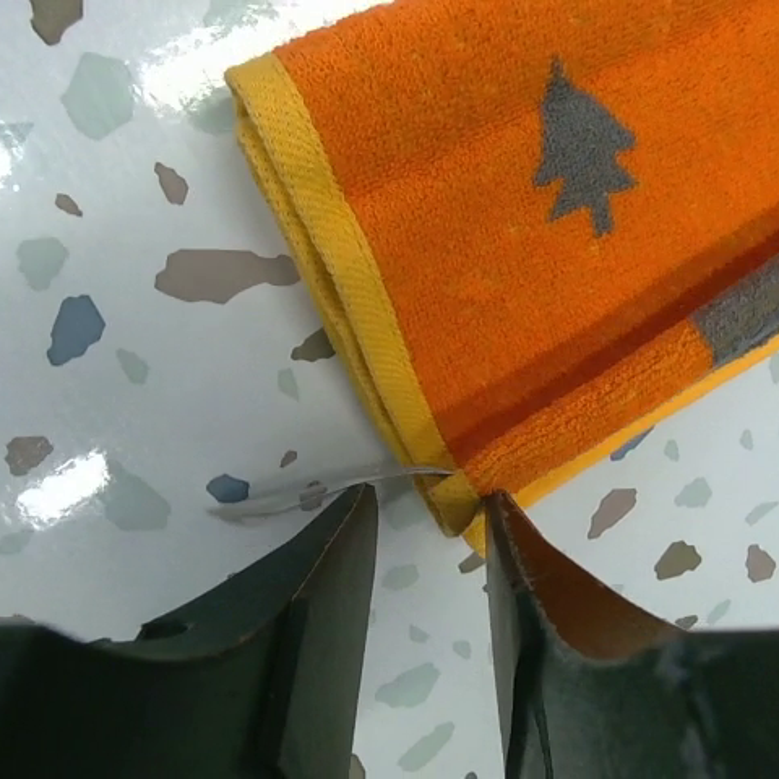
claw tip to the towel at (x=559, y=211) distance = 7.3 cm.
